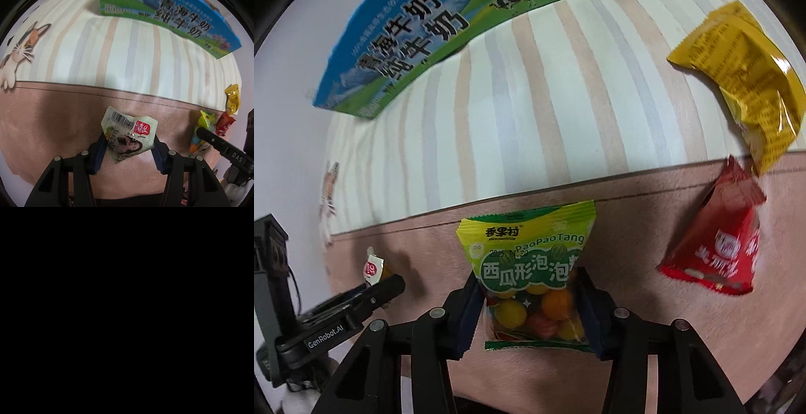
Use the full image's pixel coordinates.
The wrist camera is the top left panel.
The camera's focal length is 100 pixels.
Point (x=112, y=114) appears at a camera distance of 10 centimeters.
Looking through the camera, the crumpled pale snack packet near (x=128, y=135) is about 9 centimeters away.
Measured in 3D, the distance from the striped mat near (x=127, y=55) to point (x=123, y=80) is 4 centimeters.
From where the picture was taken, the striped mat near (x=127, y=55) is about 14 centimeters away.
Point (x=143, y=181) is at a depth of 16 centimeters.
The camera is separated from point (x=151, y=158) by 16 centimeters.
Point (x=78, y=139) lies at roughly 14 centimeters from the camera.
